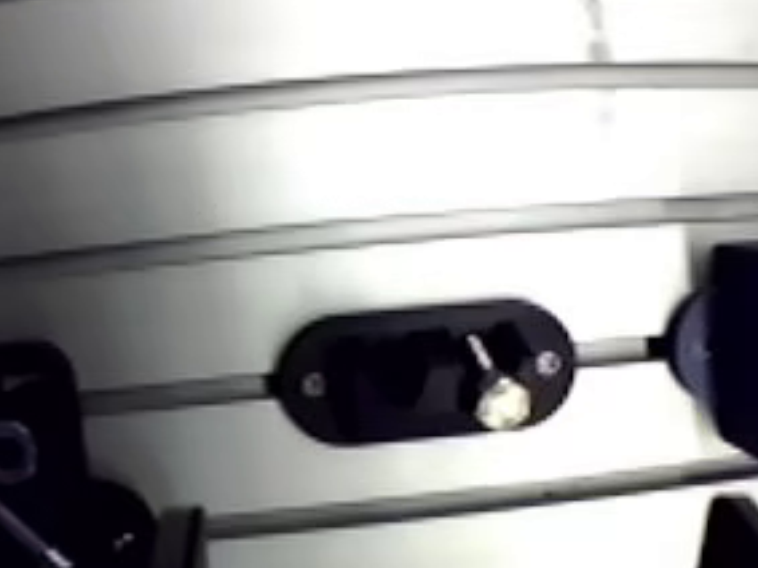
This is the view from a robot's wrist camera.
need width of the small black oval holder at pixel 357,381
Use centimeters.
approx. 4.5 cm
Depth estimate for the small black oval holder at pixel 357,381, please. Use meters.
approx. 0.340 m
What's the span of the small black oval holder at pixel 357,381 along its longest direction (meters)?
approx. 0.108 m
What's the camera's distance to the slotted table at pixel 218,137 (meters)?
approx. 0.339 m
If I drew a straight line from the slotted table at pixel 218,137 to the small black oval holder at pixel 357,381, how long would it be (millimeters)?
approx. 95 mm
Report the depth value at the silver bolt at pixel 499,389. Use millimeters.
approx. 307 mm
